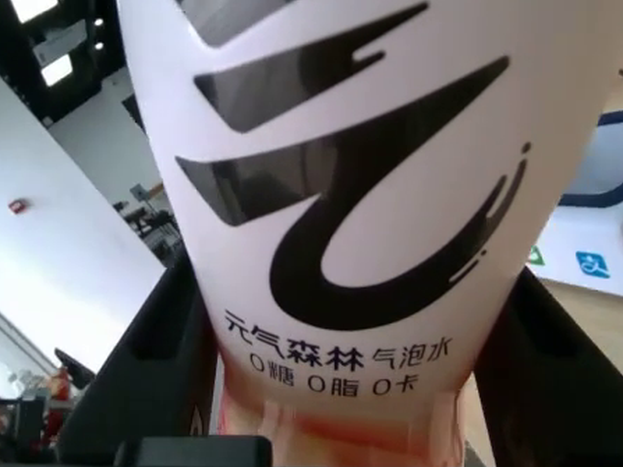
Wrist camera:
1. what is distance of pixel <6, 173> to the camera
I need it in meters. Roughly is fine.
about 3.17 m
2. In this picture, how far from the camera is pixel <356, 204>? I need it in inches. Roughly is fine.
about 2 in
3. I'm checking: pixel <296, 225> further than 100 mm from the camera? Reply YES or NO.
NO
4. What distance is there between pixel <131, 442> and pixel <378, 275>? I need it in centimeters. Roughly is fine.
about 4 cm
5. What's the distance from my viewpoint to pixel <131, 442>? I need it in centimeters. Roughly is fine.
about 6 cm
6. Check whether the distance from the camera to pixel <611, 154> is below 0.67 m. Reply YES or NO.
YES
